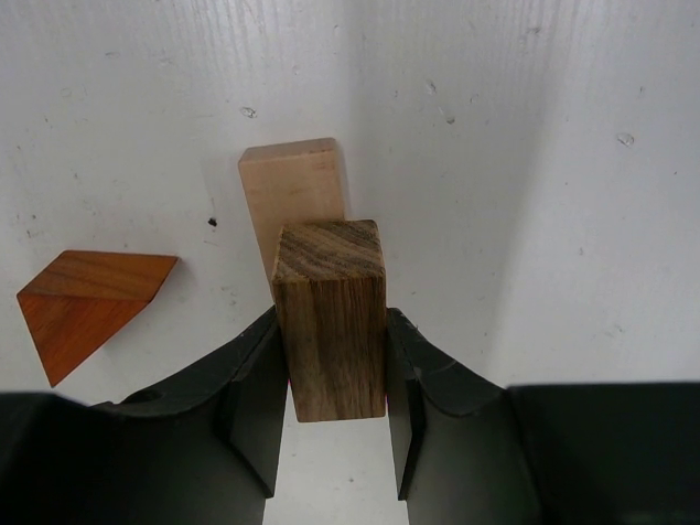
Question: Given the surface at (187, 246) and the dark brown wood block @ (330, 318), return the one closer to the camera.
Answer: The dark brown wood block @ (330, 318)

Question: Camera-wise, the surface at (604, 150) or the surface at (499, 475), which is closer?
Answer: The surface at (499, 475)

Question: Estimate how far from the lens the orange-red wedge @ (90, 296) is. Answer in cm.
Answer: 13.5 cm

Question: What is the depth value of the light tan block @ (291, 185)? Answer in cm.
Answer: 13.2 cm

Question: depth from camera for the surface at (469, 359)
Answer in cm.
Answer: 19.0 cm

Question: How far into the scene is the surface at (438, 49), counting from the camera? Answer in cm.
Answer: 12.7 cm

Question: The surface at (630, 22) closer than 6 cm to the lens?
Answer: No

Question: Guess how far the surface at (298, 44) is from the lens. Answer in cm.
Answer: 12.5 cm

